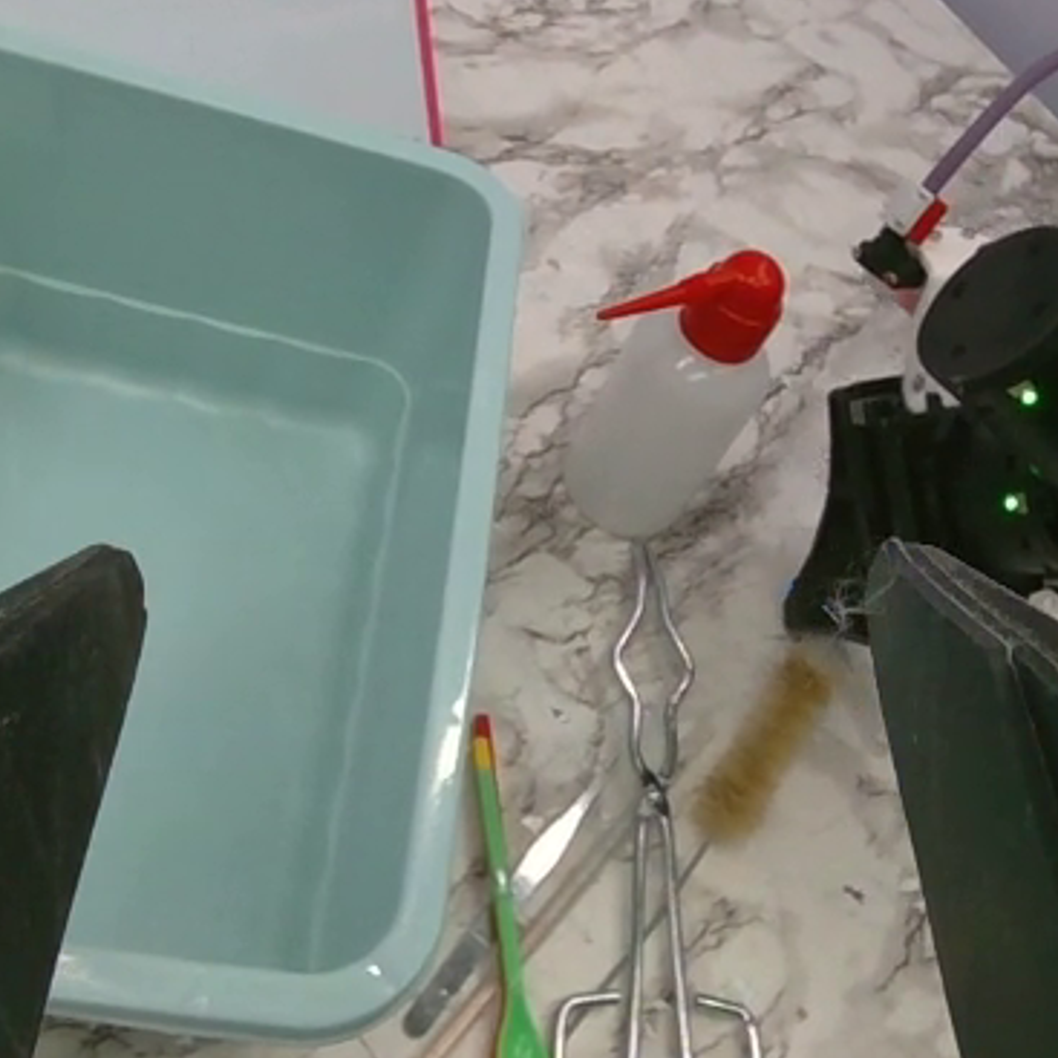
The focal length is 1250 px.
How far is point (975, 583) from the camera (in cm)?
12.7
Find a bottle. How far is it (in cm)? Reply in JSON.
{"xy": [690, 379], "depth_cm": 47.7}
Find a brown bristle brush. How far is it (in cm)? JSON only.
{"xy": [733, 797], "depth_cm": 47.7}
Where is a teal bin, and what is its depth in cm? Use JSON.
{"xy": [113, 312], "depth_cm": 48.8}
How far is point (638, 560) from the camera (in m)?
0.545
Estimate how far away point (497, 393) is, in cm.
38.7
